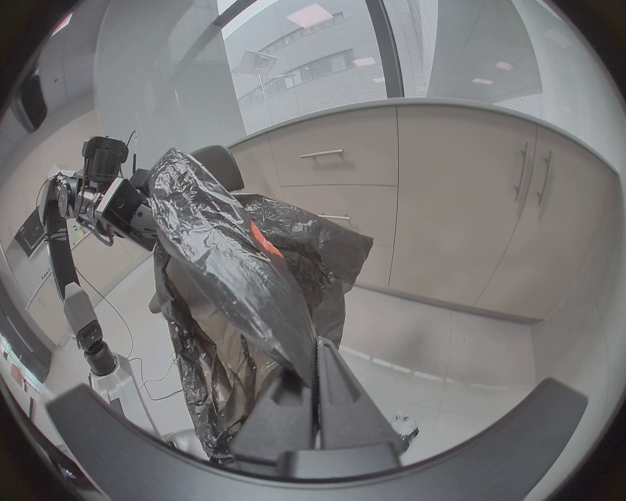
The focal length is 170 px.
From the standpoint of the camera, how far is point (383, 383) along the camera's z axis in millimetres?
492

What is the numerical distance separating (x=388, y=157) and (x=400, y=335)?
671 mm

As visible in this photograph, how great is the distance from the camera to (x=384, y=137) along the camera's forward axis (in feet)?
1.244

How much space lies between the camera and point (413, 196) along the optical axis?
1.425ft

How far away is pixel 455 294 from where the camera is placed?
1.735 ft

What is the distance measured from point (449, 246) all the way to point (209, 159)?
896mm

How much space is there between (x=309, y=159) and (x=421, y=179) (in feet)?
1.174

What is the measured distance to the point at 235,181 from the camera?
0.596m

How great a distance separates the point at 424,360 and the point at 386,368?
0.154 meters

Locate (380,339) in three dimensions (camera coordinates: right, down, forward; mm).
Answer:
(285, 370, 631)

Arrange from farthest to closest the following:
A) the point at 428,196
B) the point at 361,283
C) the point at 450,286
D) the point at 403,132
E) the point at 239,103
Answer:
the point at 239,103
the point at 361,283
the point at 450,286
the point at 428,196
the point at 403,132

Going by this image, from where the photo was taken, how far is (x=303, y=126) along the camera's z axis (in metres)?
0.466

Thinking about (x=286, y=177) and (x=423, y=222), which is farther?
(x=286, y=177)

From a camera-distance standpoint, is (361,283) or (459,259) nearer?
(459,259)

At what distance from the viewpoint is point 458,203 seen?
1.207ft

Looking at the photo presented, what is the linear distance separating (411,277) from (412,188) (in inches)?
13.86

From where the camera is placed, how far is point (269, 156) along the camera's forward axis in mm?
606

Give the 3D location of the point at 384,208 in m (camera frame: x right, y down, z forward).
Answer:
(0.227, -0.136, 0.507)

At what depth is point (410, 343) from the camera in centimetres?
58.2

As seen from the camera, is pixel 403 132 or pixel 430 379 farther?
pixel 430 379

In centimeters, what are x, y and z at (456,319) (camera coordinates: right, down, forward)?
(65.4, 30.9, 59.2)

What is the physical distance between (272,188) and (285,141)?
0.749 ft

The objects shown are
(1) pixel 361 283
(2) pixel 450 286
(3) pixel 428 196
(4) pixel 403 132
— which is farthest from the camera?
(1) pixel 361 283
